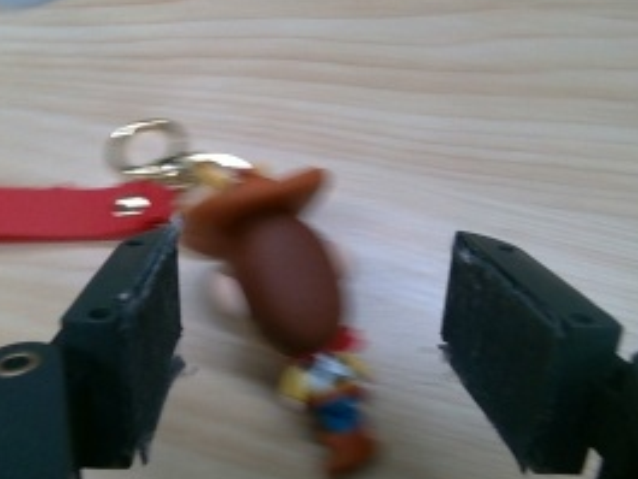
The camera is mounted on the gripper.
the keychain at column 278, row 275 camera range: 12.1cm
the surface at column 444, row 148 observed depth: 16.9cm
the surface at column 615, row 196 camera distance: 16.1cm
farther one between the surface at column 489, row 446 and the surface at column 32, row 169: the surface at column 32, row 169
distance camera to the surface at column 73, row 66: 18.4cm
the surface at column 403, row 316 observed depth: 14.1cm
